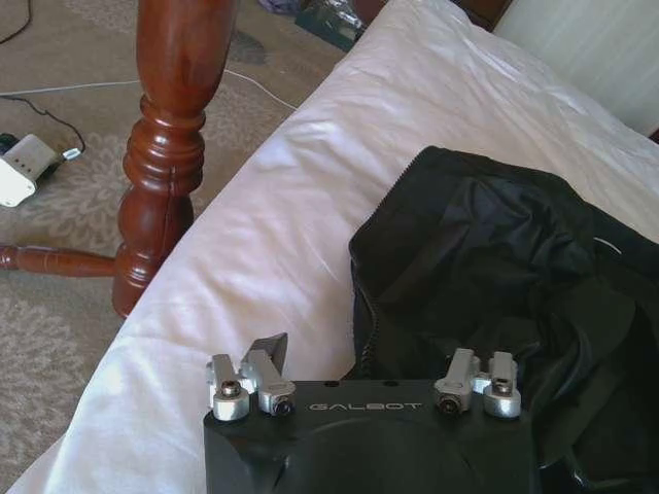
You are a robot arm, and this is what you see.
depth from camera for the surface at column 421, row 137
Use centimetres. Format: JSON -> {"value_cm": 52.3}
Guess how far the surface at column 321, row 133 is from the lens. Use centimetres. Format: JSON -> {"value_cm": 45.3}
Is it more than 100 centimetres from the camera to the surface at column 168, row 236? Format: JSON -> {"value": false}
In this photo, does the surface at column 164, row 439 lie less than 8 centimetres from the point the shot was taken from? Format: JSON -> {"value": false}
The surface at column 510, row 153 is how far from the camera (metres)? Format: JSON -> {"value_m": 0.623}
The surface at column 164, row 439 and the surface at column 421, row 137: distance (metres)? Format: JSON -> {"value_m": 0.455}
